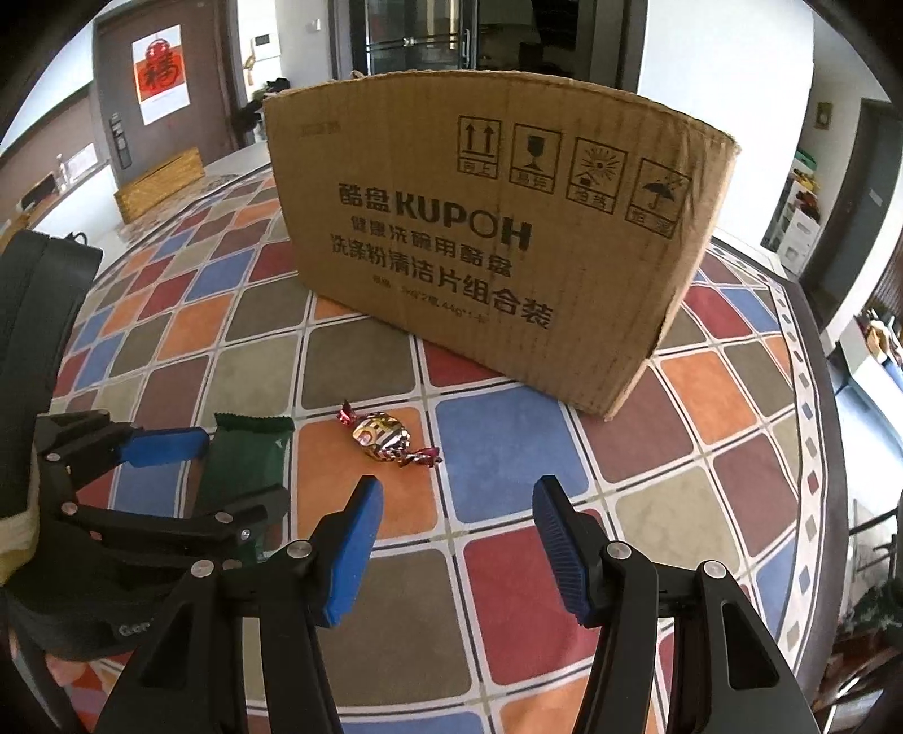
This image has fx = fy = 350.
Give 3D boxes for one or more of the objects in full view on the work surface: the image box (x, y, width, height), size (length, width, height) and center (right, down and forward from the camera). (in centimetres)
wrapped candy: [337, 402, 105, 65]; [5.9, 1.9, 1.8]; [-3.4, 3.4, 15.9] cm

